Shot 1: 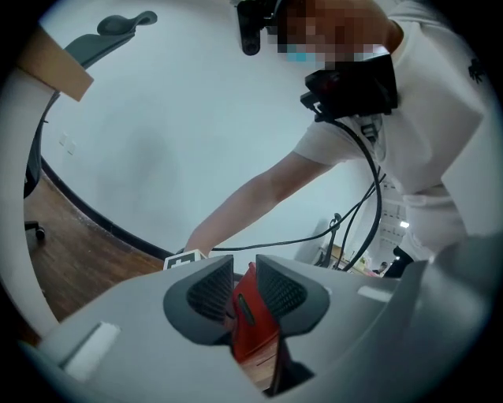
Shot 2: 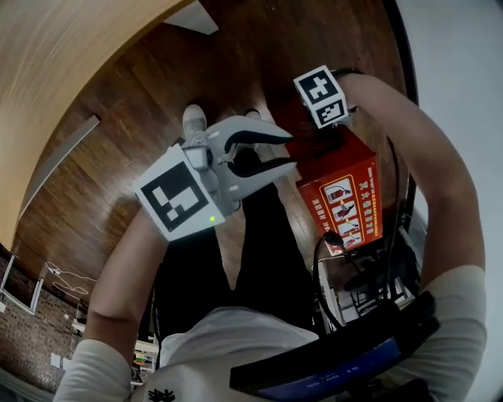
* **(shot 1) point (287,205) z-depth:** 1031mm
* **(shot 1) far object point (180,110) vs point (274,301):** point (180,110)
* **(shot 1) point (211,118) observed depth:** 653mm
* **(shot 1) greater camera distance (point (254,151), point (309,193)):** point (309,193)
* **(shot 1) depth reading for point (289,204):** 1040mm
